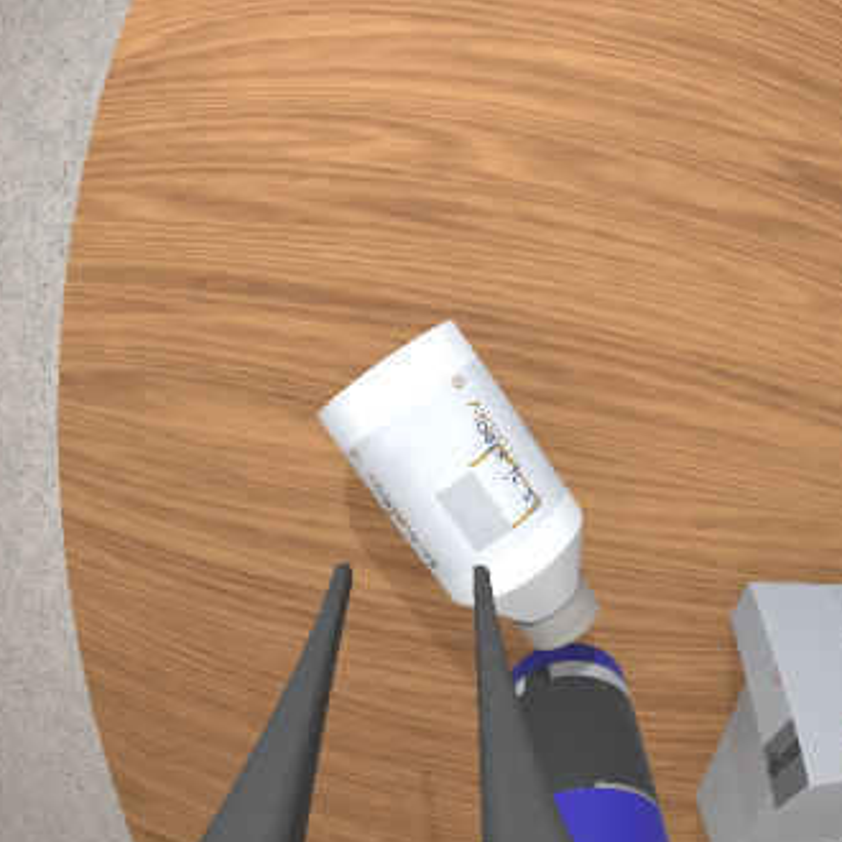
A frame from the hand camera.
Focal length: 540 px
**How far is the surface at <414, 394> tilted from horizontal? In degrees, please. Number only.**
18

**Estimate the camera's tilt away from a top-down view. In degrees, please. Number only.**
13

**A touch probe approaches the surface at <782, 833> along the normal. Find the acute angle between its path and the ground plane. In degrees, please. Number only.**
90

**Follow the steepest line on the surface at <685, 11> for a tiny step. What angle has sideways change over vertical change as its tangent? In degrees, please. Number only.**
90

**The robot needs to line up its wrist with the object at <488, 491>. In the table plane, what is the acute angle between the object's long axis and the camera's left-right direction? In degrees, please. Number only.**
54

